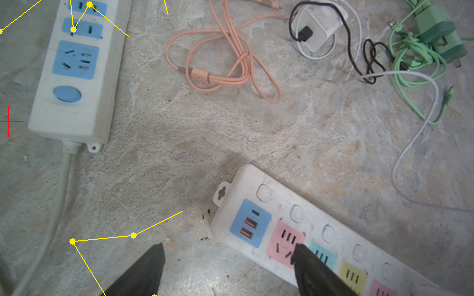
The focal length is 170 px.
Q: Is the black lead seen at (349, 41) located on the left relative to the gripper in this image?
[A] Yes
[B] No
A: [B]
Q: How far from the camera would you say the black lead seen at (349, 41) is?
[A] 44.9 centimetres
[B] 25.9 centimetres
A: [B]
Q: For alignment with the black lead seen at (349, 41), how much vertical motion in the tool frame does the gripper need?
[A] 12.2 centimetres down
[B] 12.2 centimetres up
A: [B]
